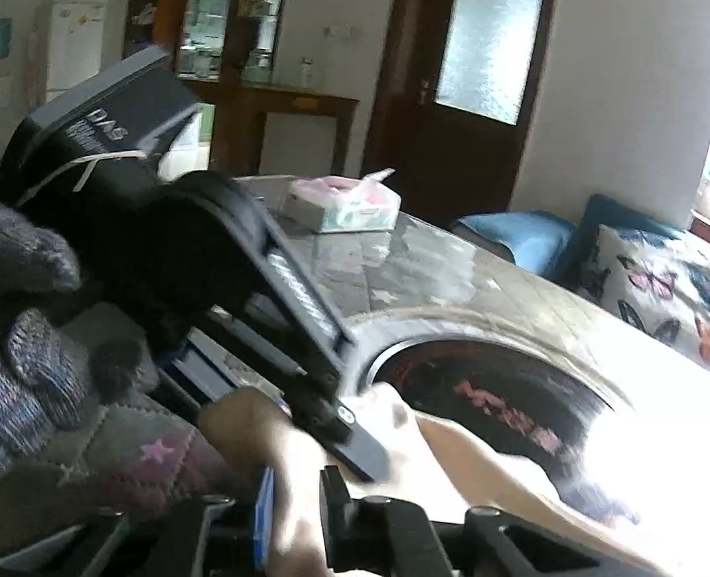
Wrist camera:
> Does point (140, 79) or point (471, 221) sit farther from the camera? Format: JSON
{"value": "point (471, 221)"}
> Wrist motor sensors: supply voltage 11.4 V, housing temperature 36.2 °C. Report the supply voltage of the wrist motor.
The wrist motor's supply voltage is 11.4 V.
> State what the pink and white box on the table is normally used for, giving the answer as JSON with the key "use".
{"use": "holding and dispensing tissues"}
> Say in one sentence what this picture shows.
The picture shows a black gripper and a gloved hand by beige material at a table in a furnished room.
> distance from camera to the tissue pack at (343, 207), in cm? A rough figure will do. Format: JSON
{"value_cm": 61}
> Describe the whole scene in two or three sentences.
A black mechanical gripper and a hand in a grey knitted glove are close to the camera, next to some beige material on a table. The table has a marbled surface with a dark round panel set into it and a tissue box towards the far side. Behind it are a dark wooden door with a frosted pane, wooden furniture, and blue seating with a butterfly-patterned cushion.
